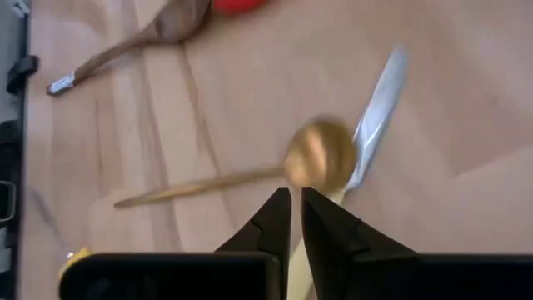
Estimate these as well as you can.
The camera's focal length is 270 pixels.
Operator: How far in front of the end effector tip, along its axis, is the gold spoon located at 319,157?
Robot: 2.3 in.
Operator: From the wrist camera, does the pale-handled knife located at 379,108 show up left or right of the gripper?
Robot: Right, I think.
